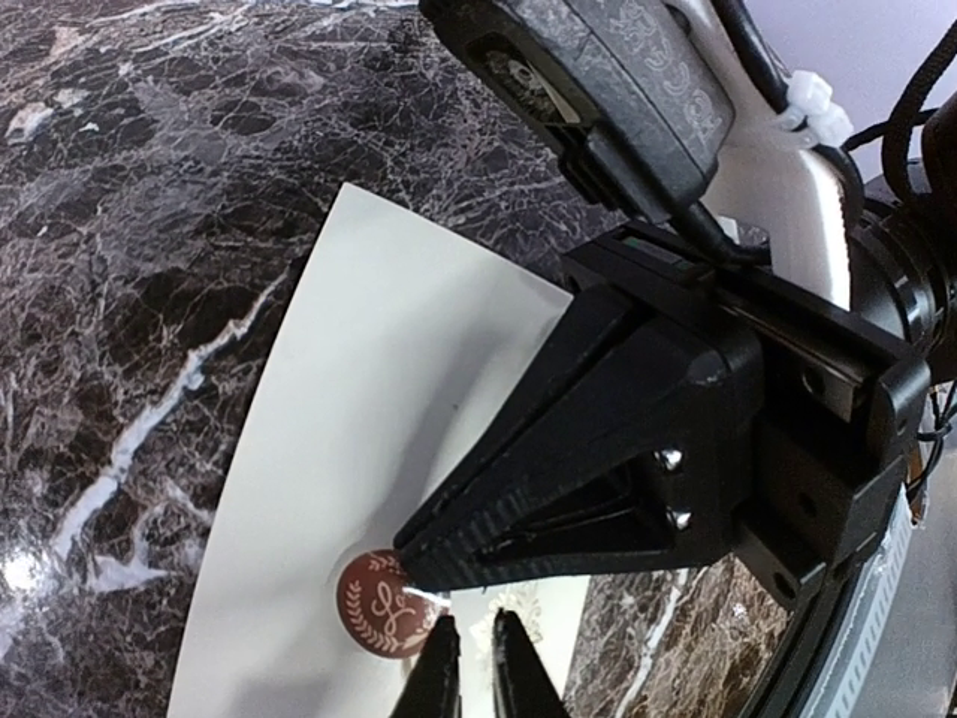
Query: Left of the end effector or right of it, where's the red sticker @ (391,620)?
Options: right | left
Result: left
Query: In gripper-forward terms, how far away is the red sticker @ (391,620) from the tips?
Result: 0.5 inches
